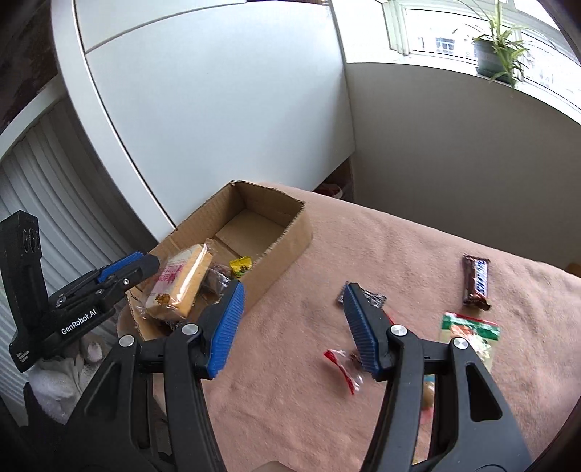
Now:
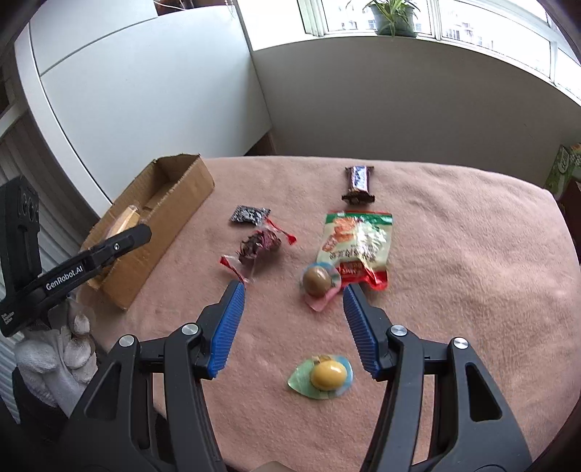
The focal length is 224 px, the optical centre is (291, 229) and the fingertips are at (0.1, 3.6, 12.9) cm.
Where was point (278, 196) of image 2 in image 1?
[394, 279]
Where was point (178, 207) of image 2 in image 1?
[272, 268]
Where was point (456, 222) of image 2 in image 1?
[541, 337]
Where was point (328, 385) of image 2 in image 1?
out of view
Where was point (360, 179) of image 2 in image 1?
[482, 281]
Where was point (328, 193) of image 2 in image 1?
[446, 287]
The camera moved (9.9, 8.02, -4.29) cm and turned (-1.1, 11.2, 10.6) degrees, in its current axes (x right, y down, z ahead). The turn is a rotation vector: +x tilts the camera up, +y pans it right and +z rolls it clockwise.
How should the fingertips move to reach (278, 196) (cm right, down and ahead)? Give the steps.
Same point in image 1: (394, 279)
Lens distortion: too large to triangulate
Estimated depth ≈ 30.5 cm
Right of the camera = (x - centre x) × depth / focal length = (278 - 291) × 30.5 / 224 = -1.8 cm
Down from the camera = (y - centre y) × depth / focal length = (196 - 229) × 30.5 / 224 = -4.5 cm
Offset = (right, down, depth) - fingertips = (-1.8, -4.5, 30.5) - (0.1, 3.6, 12.9) = (-1.9, -8.1, 17.6) cm
Between the fingers? no
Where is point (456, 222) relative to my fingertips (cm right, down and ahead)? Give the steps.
Same point in image 1: (541, 337)
Lens distortion: too large to triangulate
Estimated depth ≈ 20.8 cm
Right of the camera ≈ 19.2 cm
Down from the camera ≈ -0.8 cm
Offset = (right, down, depth) - fingertips = (19.2, -0.8, 20.8) - (0.1, 3.6, 12.9) = (19.1, -4.4, 7.9) cm
Between the fingers? no
